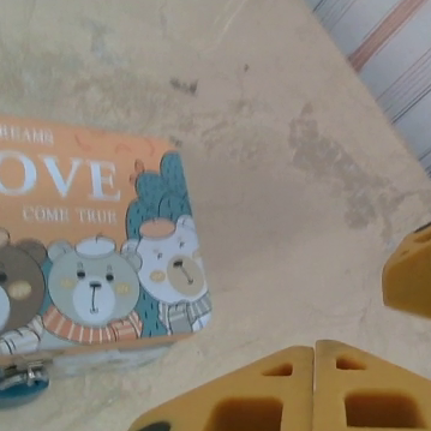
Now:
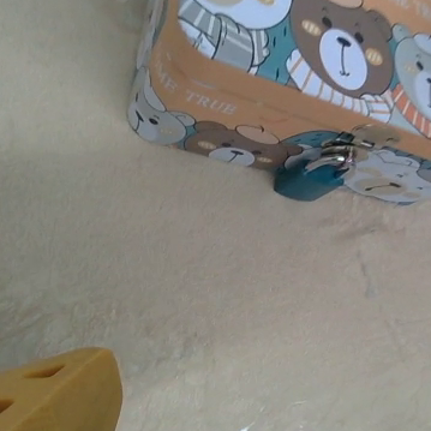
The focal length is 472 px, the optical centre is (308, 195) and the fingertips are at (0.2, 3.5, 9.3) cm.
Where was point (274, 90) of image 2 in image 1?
out of view
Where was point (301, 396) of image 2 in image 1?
out of view
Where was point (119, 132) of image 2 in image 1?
out of view
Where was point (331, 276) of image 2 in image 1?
out of view
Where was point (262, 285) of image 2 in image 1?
out of view
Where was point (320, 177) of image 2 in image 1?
[14, 392]
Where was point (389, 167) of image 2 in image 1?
[90, 357]
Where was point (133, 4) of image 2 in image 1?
out of view
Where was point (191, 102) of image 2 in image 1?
out of view
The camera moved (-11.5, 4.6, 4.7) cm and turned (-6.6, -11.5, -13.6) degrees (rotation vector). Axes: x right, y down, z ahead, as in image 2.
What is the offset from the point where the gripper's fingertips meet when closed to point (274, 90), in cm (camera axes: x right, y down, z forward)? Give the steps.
Match in image 1: out of view, so can't triangulate
Estimated depth: about 16.0 cm
Right of the camera = (x - centre x) * depth / focal length = (274 - 308) * 16.0 / 472 = -1.2 cm
Down from the camera = (y - centre y) * depth / focal length = (90 - 195) * 16.0 / 472 = -3.6 cm
Offset = (right, down, depth) - fingertips = (-1.2, -3.6, 16.0) - (0.2, 3.5, 9.3) = (-1.4, -7.1, 6.7) cm
If I closed now, would that point be between the fingertips? no
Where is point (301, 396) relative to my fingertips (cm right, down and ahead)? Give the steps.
Match in image 1: out of view, so can't triangulate
Estimated depth: about 20.7 cm
Right of the camera = (x - centre x) * depth / focal length = (301 - 308) * 20.7 / 472 = -0.3 cm
Down from the camera = (y - centre y) * depth / focal length = (396 - 195) * 20.7 / 472 = 8.8 cm
Offset = (right, down, depth) - fingertips = (-0.3, 8.8, 20.7) - (0.2, 3.5, 9.3) = (-0.5, 5.3, 11.4) cm
If I closed now, would that point be between the fingertips? no
